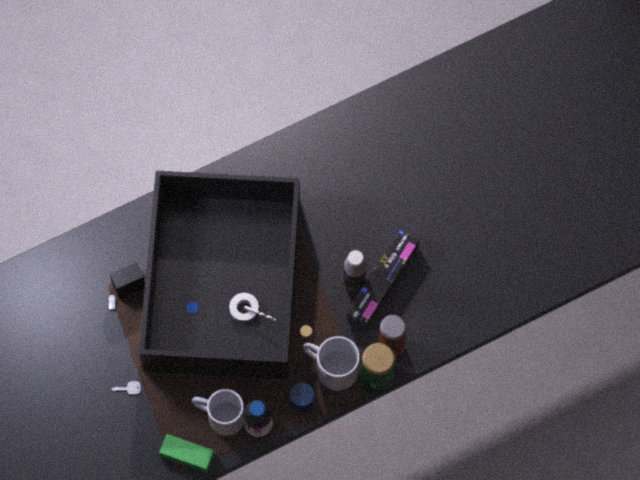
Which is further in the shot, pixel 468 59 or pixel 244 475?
pixel 244 475

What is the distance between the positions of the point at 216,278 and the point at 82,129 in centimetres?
116.2

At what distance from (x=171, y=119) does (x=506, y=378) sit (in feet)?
3.555

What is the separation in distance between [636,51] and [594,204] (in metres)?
0.373

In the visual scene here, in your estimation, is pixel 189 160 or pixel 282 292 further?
pixel 189 160

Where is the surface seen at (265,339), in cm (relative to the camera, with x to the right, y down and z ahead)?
(-11.3, 20.6, 472.1)

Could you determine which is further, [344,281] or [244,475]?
[244,475]

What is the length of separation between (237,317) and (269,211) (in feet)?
0.826

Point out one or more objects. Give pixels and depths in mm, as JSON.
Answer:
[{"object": "can", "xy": [378, 366], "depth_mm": 4578}, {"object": "box", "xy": [127, 280], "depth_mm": 4697}]

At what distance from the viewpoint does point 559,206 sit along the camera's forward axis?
482.9 cm

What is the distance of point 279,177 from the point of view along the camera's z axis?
4721 mm

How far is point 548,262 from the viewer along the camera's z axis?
478.5cm

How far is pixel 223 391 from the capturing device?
459.8 centimetres

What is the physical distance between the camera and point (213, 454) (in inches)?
182.14

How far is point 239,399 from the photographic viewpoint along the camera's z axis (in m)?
4.595

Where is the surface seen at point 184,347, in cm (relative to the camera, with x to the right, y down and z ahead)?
(-28.1, 22.3, 471.5)

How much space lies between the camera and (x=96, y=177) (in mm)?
5755

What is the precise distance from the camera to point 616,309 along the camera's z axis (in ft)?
18.473
